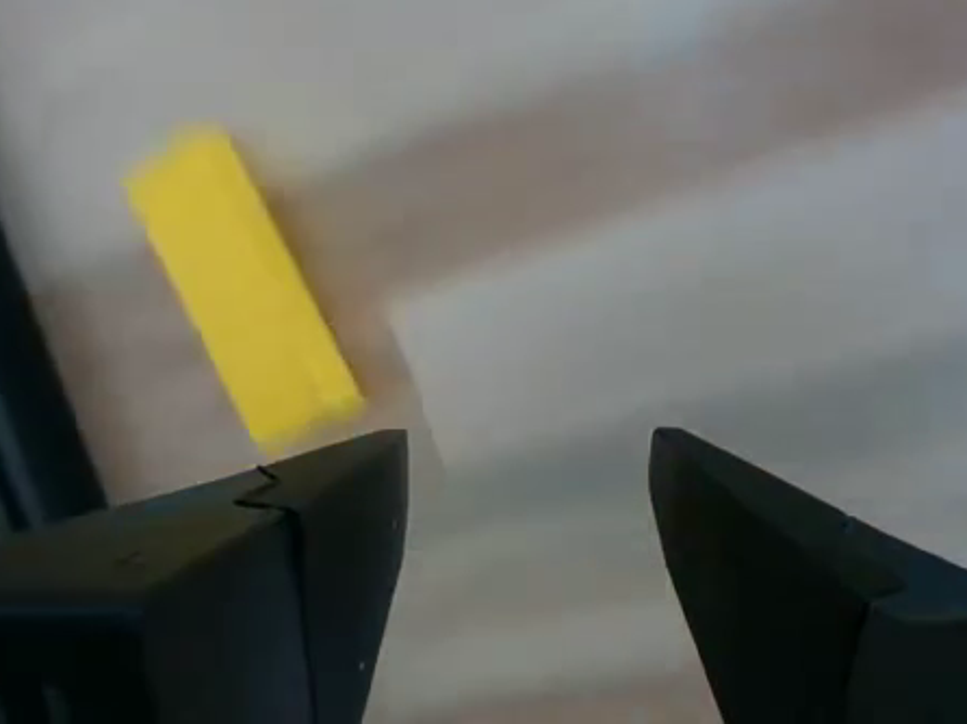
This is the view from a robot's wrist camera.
Keeping the gripper fixed, which way in the image must the yellow bar be moved to line up with it: left or right?
Right.
Would advancing the gripper 3 centimetres along its pointing direction leave the fingertips short of the point level with the yellow bar? (yes/no)
Yes.
